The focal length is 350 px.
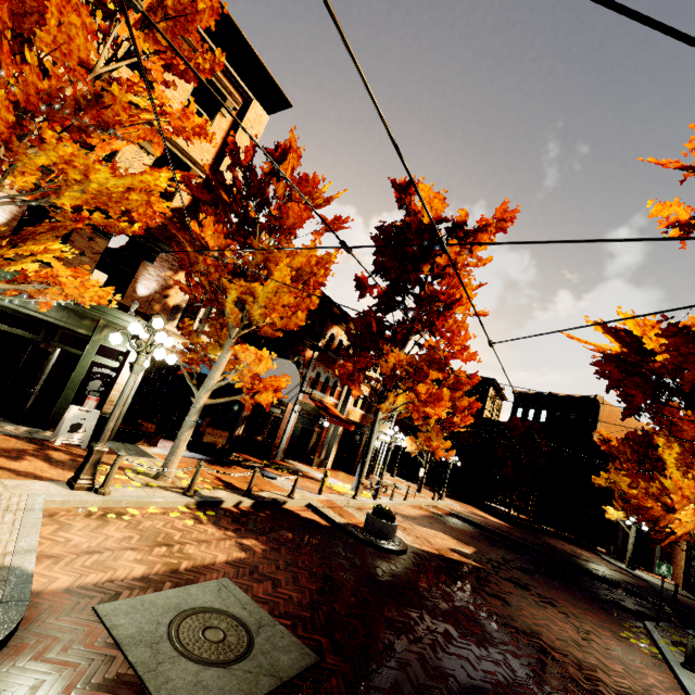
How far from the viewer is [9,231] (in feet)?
27.6

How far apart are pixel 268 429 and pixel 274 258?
1151 centimetres

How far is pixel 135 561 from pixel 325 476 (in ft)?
29.6

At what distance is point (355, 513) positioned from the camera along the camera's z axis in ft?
42.0

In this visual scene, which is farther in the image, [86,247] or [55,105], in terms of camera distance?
[86,247]

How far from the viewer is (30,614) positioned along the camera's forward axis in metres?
3.74

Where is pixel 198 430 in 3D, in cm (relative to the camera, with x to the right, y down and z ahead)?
(-586, 326, 1364)

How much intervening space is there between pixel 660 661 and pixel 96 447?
14.4 metres

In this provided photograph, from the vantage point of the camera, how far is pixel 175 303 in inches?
484

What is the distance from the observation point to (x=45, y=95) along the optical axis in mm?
5598

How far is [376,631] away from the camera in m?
5.72

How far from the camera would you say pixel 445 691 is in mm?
4832

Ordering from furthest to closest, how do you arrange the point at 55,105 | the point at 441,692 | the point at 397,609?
1. the point at 397,609
2. the point at 55,105
3. the point at 441,692

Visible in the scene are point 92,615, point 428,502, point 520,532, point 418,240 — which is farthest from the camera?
point 520,532

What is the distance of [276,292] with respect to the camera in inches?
369

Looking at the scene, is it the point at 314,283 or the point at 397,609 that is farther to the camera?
the point at 314,283

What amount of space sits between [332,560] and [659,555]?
32.9m

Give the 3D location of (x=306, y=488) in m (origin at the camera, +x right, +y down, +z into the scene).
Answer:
(-1.67, 5.78, 14.28)

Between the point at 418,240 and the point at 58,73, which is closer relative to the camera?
the point at 58,73

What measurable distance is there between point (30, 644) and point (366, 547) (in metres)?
7.82

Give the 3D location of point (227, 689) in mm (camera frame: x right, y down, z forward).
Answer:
(-1256, 3574, 3637)

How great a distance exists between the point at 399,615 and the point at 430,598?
1.65 m

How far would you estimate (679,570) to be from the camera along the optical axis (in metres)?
24.2
